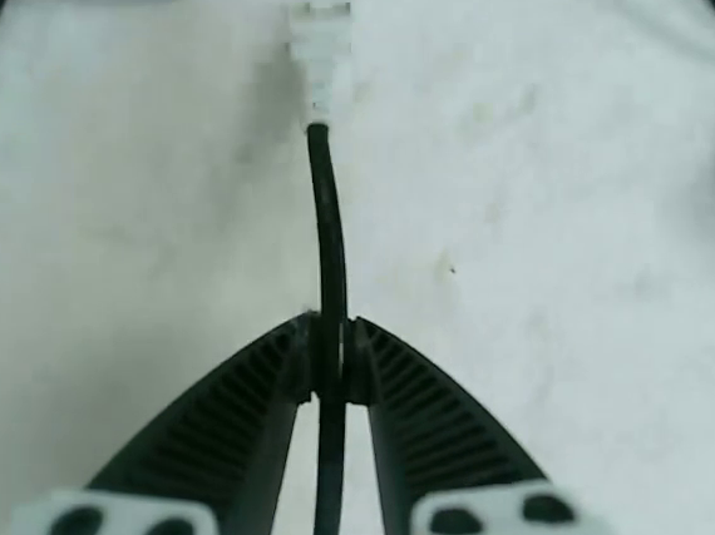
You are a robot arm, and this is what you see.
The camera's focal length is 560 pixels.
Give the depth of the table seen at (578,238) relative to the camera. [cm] 16.8 cm
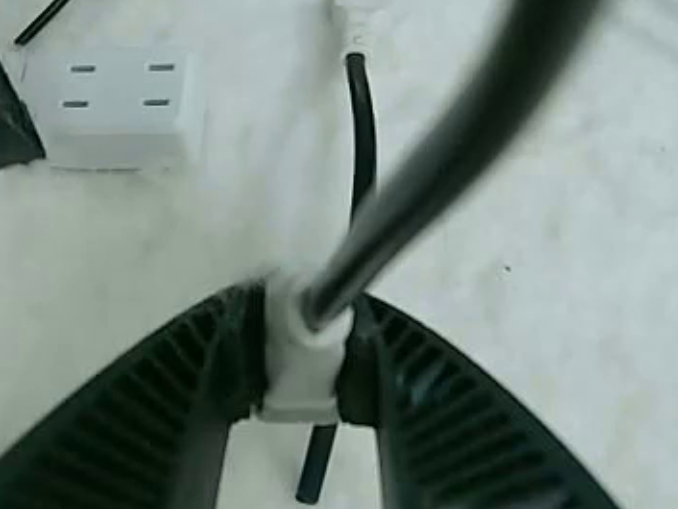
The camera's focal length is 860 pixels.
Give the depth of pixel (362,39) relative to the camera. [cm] 25.0 cm
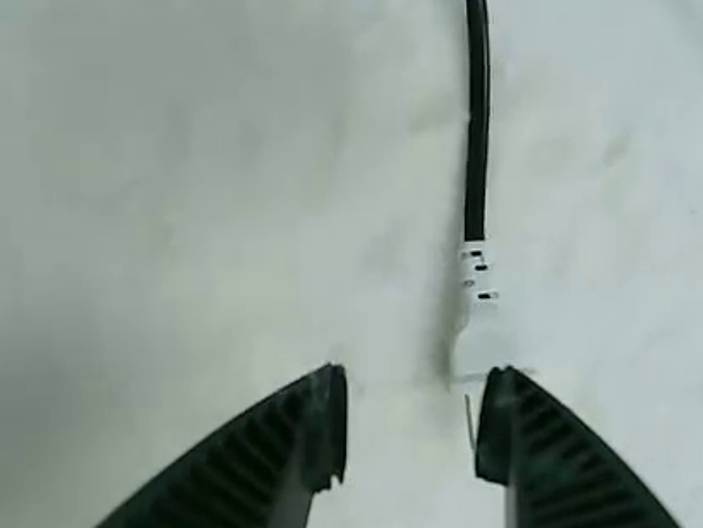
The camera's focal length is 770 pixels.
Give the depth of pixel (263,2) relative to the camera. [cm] 20.2 cm
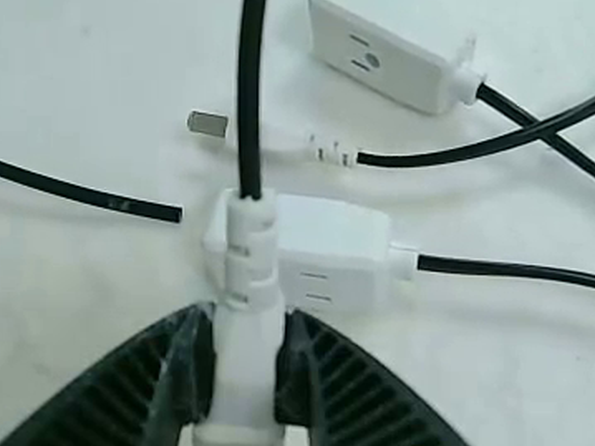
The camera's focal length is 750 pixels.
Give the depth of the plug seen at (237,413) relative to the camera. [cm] 13.3 cm
